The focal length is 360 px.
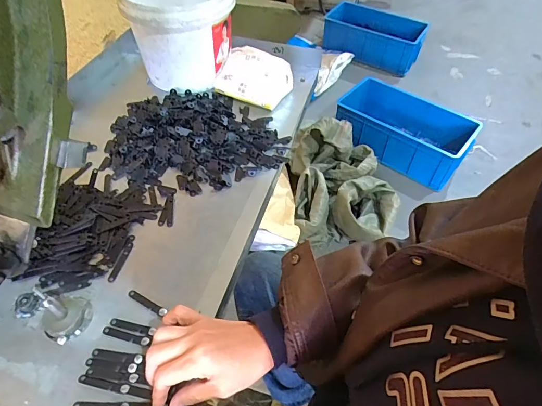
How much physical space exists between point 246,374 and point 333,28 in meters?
2.344

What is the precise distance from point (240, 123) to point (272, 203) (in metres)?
0.778

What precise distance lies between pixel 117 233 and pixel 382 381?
13.94 inches

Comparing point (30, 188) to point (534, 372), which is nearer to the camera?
point (534, 372)

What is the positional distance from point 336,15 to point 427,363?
2431mm

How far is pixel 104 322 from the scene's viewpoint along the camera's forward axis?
0.392 m

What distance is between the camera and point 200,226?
0.480m

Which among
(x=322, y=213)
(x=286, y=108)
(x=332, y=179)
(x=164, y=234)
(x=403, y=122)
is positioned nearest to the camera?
(x=164, y=234)

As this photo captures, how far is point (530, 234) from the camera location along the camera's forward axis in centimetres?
17.9

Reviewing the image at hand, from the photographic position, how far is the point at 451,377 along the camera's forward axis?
19.4 centimetres

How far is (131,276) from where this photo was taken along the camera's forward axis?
1.410 ft

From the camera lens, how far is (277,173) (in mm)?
549

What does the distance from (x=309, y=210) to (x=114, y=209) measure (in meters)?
1.012

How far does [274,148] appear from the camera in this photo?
572mm

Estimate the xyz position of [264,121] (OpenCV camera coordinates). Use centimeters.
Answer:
(-1.1, -13.8, 61.1)

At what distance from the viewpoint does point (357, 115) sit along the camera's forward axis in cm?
162.6

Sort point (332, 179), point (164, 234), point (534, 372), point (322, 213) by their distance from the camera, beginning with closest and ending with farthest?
point (534, 372)
point (164, 234)
point (322, 213)
point (332, 179)

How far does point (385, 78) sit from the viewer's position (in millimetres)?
2347

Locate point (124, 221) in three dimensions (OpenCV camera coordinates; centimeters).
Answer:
(-19.2, 2.4, 47.3)

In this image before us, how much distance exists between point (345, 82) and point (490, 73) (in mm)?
1087

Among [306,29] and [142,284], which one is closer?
[142,284]

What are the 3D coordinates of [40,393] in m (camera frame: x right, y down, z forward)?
(-0.221, 0.183, 0.348)

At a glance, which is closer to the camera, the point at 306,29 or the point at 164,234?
the point at 164,234
